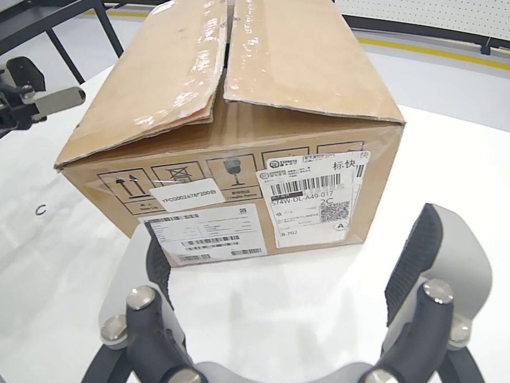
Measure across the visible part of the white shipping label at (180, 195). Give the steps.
Actual size ~ 5.0 cm
Endpoints: (158, 200), (220, 189)
Size in pixels = sqrt((220 - 158)**2 + (200 - 189)**2) = 63 px
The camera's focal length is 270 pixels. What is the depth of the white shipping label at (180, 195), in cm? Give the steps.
Distance from the camera = focal length * actual size / size in pixels = 270 * 5.0 / 63 = 21.4 cm
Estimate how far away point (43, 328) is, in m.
0.273
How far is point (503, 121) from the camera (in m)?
1.381
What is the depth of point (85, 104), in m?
0.526
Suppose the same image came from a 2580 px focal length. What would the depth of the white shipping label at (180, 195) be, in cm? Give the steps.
Distance from the camera = focal length * actual size / size in pixels = 2580 * 5.0 / 63 = 204.8 cm
